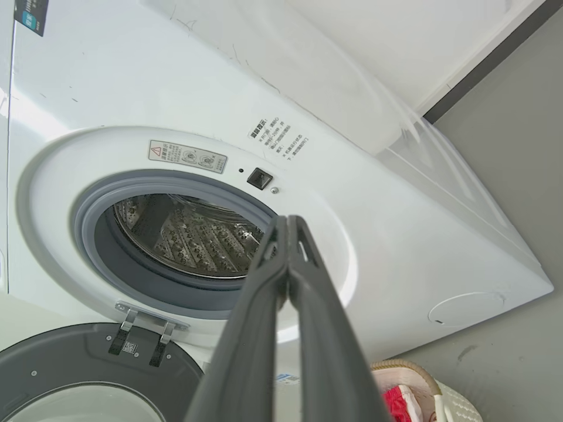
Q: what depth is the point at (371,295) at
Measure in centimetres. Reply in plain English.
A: The depth is 43.8 centimetres.
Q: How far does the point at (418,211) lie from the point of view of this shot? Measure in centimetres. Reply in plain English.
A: The camera is 32.2 centimetres from the point at (418,211).
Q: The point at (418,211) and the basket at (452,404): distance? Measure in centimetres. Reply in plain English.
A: About 27.8 centimetres, straight-line.
